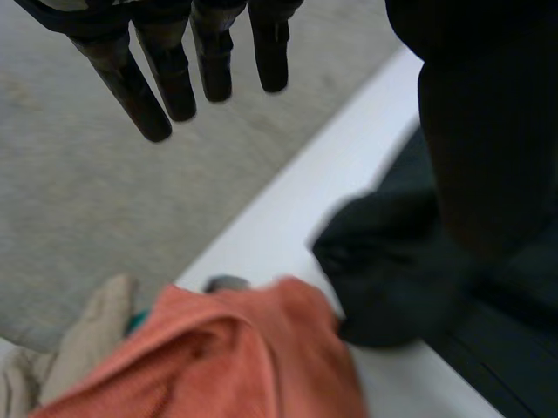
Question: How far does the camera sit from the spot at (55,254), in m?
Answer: 0.58 m

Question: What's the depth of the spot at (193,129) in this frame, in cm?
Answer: 64 cm

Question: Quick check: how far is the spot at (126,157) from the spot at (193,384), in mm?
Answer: 433 mm

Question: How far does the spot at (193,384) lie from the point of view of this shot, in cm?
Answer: 30 cm

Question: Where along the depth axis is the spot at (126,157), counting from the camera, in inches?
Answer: 23 in

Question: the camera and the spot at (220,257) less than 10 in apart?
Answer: no

